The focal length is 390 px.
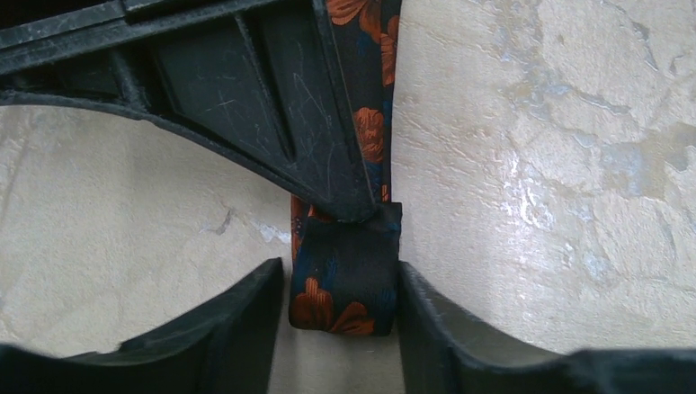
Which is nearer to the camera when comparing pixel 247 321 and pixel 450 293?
pixel 247 321

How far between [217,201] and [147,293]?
4.7 centimetres

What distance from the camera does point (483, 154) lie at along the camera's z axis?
0.165 metres

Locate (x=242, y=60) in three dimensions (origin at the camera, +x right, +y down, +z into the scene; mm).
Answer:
(-31, -40, 115)

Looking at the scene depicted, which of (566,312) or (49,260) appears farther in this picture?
(49,260)

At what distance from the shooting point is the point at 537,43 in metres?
0.178

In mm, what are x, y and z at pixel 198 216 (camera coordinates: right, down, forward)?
(-64, 8, 168)

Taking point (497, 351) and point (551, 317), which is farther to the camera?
point (551, 317)

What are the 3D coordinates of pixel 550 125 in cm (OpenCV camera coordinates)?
(8.8, -3.1, 16.6)

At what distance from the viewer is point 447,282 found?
0.151 metres

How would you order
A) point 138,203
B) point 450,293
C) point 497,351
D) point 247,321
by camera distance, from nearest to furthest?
point 497,351, point 247,321, point 450,293, point 138,203

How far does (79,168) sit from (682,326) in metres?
0.259

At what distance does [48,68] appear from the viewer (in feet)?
0.373

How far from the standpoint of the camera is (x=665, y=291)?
14.3cm

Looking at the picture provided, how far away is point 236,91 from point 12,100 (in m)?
0.062

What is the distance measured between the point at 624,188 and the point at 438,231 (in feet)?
0.259

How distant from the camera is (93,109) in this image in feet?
0.374

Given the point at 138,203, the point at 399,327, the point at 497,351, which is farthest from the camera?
the point at 138,203

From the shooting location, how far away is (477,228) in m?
0.156

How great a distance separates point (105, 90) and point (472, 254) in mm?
138

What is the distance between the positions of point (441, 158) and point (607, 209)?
70 mm

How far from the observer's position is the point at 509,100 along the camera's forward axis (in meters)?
0.172

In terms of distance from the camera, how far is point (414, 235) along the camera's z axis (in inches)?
6.22
